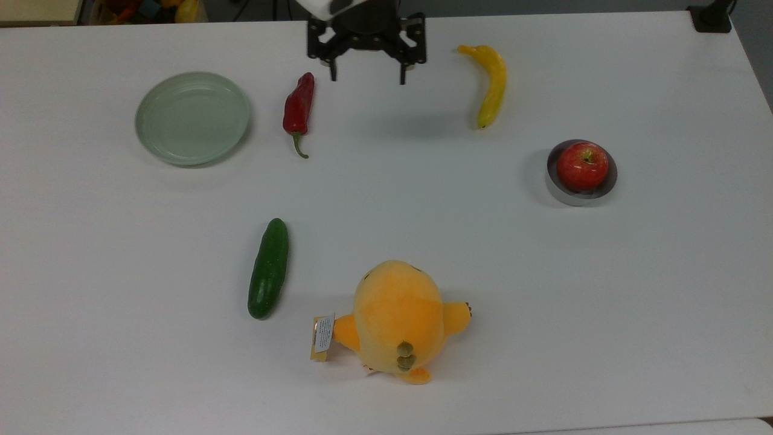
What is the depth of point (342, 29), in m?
0.64
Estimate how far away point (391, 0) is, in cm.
58.8
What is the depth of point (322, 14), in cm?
53.6
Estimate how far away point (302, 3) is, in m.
0.54
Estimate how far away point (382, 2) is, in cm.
57.9
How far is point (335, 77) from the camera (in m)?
0.72
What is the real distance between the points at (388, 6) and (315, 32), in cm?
10.5
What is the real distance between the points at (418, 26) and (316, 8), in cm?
15.1
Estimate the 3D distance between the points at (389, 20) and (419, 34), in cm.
4.8
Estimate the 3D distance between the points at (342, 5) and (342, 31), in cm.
10.3
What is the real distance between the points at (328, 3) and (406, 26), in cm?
14.2
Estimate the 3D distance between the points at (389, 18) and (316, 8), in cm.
10.8
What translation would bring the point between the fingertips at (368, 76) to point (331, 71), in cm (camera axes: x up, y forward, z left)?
0.1, -2.1, 4.9
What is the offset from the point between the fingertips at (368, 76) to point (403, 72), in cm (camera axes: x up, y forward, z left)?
-0.2, -2.8, -4.6
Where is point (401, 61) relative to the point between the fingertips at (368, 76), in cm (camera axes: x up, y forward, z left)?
0.7, -4.8, -4.4
